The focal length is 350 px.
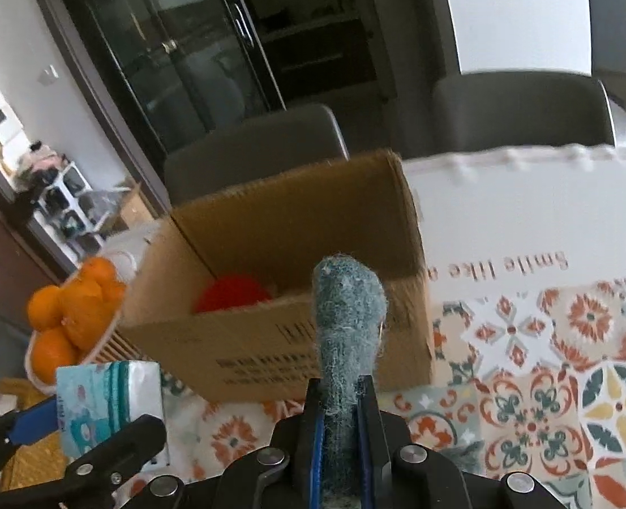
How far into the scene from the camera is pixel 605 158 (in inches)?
16.64

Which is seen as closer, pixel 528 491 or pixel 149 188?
pixel 528 491

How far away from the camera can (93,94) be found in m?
1.28

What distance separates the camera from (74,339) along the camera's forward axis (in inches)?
13.80

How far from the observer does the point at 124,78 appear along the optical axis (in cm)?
133.4

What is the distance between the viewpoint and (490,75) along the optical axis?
1.674 feet

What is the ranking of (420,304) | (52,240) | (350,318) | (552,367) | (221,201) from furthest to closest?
(52,240), (221,201), (552,367), (420,304), (350,318)

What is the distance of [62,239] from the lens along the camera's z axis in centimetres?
164.6

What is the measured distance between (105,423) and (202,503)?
0.09 m

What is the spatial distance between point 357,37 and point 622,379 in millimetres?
3177

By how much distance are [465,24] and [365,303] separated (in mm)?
1331

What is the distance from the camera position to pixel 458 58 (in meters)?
1.08

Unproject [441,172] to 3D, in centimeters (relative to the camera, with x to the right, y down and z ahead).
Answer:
(19.6, -13.0, 50.6)

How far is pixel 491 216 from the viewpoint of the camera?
1.339ft

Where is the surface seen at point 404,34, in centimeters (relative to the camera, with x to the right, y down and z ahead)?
(36.2, -95.4, 123.9)

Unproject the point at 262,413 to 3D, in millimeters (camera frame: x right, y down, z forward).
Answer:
(-52, 154, 316)

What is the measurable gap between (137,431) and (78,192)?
1909 millimetres

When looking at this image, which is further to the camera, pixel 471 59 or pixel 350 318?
pixel 471 59

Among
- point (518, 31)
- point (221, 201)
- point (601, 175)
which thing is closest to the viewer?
point (221, 201)

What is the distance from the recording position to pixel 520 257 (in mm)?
348

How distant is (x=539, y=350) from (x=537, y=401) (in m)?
0.05

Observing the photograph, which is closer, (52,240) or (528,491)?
(528,491)

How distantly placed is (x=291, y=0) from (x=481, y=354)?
3.49 metres
